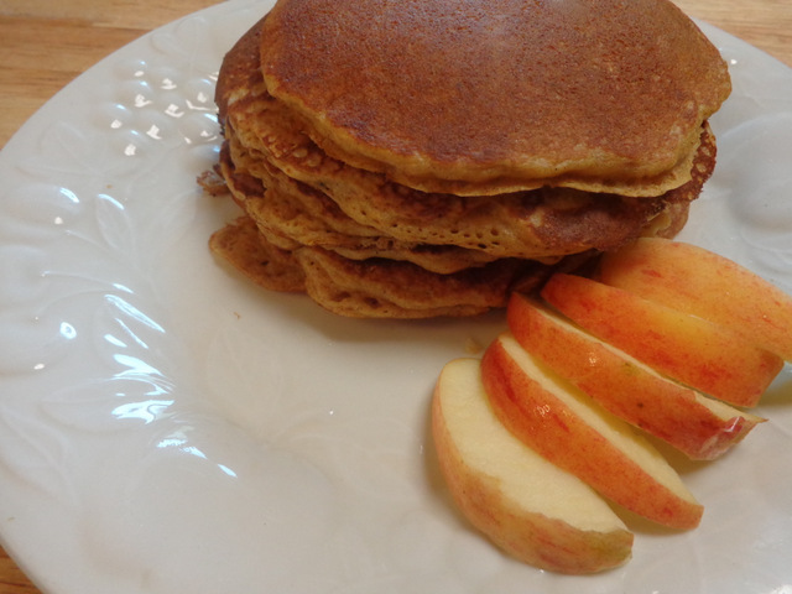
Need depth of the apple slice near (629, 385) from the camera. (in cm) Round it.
22 cm
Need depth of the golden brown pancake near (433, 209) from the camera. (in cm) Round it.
24 cm
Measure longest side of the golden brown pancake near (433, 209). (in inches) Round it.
4 in
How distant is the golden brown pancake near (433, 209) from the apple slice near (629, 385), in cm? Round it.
6 cm
